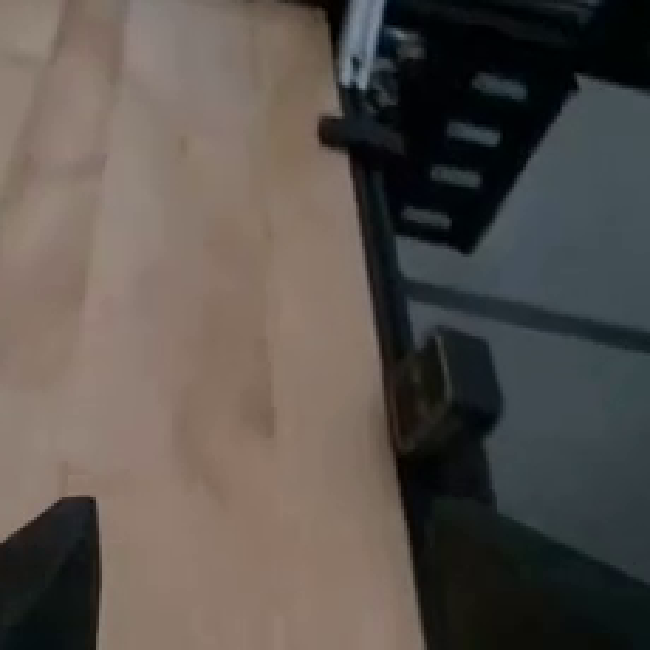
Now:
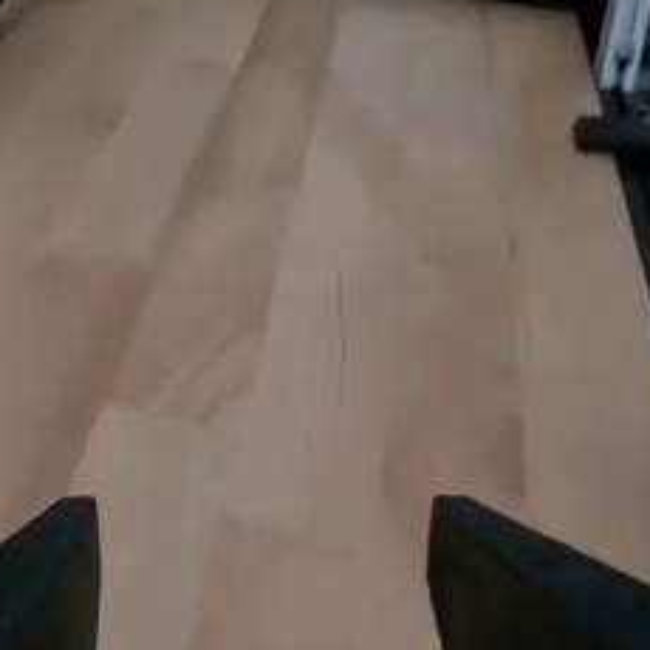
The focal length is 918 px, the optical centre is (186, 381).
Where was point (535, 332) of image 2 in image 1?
[284, 305]
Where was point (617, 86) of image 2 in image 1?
[353, 84]
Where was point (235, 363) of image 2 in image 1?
[62, 337]
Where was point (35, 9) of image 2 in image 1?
out of view
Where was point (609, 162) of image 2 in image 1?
[344, 157]
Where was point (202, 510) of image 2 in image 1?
[46, 456]
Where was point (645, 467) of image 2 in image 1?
[355, 409]
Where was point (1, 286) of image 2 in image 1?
out of view
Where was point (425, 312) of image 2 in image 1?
[203, 290]
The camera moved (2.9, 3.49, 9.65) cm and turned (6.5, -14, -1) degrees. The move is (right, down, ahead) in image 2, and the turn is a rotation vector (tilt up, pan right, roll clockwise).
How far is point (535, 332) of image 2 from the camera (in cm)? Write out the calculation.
Same point in image 1: (284, 305)
Lens distortion: small
Corrected for the turn = (284, 305) rotated by (-6.5, 14, 1) degrees = (522, 412)
Shift in y = 412 - 332 = 80 px
Pixels from centre = 412 - 381 = 31 px
Depth = (focal length * move down - pixels from centre * move ahead) / shift = (918 * 3.49 - 31 * 9.65) / 80 = (3203.82 - 299.15) / 80 = 2904.67 / 80 = 36.3 cm
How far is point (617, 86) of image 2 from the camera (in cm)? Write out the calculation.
Same point in image 1: (353, 84)
Lens distortion: small
Corrected for the turn = (353, 84) rotated by (-6.5, 14, 1) degrees = (596, 183)
Shift in y = 183 - 86 = 97 px
Pixels from centre = 183 - 381 = -198 px
Depth = (focal length * move down - pixels from centre * move ahead) / shift = (918 * 3.49 - (-198) * 9.65) / 97 = (3203.82 - (-1910.7)) / 97 = 5114.52 / 97 = 52.7 cm
